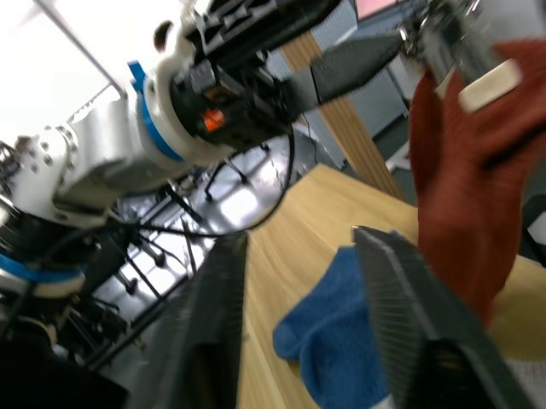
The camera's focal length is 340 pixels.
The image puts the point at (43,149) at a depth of 8.3 inches.
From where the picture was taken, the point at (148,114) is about 7.1 inches away.
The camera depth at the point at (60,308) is 10.2 inches.
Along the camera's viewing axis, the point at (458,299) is 2.6 inches out.
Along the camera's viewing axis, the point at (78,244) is 9.5 inches out.
